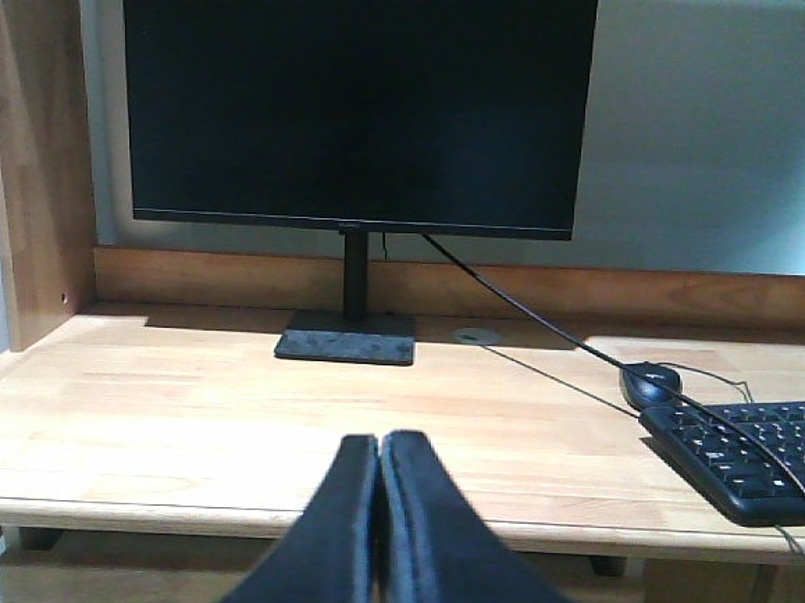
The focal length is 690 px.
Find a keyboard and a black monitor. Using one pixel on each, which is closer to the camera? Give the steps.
Keyboard: at (751, 450), depth: about 61.4 cm
Black monitor: at (356, 117), depth: about 83.2 cm
Depths: 61.4 < 83.2
Closer to the camera: keyboard
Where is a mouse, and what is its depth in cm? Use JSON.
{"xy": [649, 389], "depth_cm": 75.1}
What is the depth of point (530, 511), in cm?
56.2
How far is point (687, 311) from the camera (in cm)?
104.2
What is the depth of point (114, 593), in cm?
57.6
